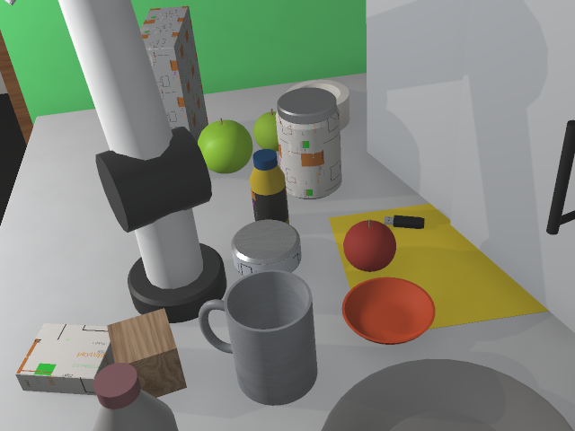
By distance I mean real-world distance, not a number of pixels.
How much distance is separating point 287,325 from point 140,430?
181 millimetres

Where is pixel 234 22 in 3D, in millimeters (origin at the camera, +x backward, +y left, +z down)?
(-1166, 92, -331)

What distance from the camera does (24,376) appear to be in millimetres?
698

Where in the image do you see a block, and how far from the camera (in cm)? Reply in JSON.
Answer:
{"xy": [149, 352], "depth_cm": 66.3}

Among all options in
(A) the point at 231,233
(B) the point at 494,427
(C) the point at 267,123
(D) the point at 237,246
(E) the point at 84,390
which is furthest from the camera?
(C) the point at 267,123

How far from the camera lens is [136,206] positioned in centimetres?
67.5

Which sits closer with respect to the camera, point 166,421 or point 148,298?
point 166,421

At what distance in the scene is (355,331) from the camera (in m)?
0.713

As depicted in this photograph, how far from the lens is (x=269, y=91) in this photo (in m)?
1.227

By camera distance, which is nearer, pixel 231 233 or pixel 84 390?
pixel 84 390

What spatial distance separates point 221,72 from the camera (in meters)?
1.216

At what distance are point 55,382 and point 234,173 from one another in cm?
42.8

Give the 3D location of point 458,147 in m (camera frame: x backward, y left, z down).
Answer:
(-0.803, -0.203, -0.080)

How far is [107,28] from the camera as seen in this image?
25.19 inches

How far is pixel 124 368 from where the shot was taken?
0.475 meters

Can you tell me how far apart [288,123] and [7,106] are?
8.952 ft

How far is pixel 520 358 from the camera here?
2.290 feet

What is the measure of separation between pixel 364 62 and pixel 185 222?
638 millimetres

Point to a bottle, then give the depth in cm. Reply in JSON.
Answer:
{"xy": [269, 188], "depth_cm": 84.5}
